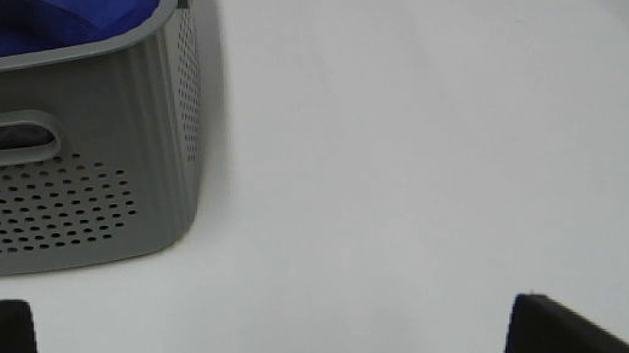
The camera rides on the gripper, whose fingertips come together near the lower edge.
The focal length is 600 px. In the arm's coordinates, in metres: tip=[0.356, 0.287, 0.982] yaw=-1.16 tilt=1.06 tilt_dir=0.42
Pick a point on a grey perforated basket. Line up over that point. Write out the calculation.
Grey perforated basket: at (69, 191)
Going straight down, the gripper lands: below the picture
Offset right in the picture ≈ -0.123 m
Offset up in the picture ≈ 0.177 m
Picture right, in the arm's axes = (cos(yaw), sin(yaw)) = (cos(-1.16), sin(-1.16)) = (0.399, -0.917)
Picture up, in the arm's axes = (-sin(yaw), cos(yaw)) = (0.917, 0.399)
Move = offset right × picture right + offset up × picture up = -0.123 × (0.399, -0.917) + 0.177 × (0.917, 0.399) = (0.113, 0.183) m
Target = tip + move = (0.356, 0.287) + (0.113, 0.183) = (0.469, 0.470) m
Length of the move = √(0.113² + 0.183²) = 0.215 m
Lined up already (within 0.02 m)? 0.215 ≥ 0.02, so no
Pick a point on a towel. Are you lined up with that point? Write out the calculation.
Towel: at (21, 10)
Going straight down, the gripper lands: below the picture
Offset right in the picture ≈ -0.189 m
Offset up in the picture ≈ 0.341 m
Picture right, in the arm's axes = (cos(yaw), sin(yaw)) = (cos(-1.16), sin(-1.16)) = (0.399, -0.917)
Picture up, in the arm's axes = (-sin(yaw), cos(yaw)) = (0.917, 0.399)
Move = offset right × picture right + offset up × picture up = -0.189 × (0.399, -0.917) + 0.341 × (0.917, 0.399) = (0.237, 0.309) m
Target = tip + move = (0.356, 0.287) + (0.237, 0.309) = (0.593, 0.596) m
Length of the move = √(0.237² + 0.309²) = 0.389 m
Lined up (within 0.02 m)? 0.389 ≥ 0.02, so no
